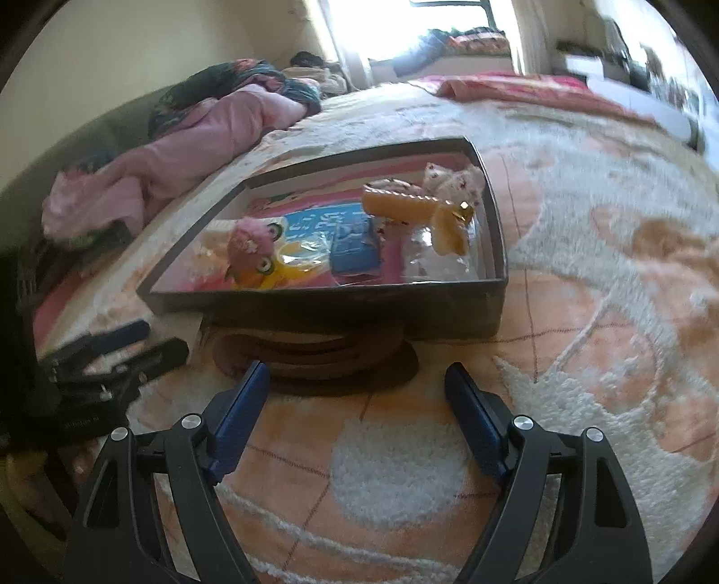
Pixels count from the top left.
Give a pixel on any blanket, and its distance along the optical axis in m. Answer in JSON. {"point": [584, 269], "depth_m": 0.133}
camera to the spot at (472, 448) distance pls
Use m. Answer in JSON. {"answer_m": 0.079}
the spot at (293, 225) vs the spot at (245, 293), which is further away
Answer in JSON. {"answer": "spot at (293, 225)"}
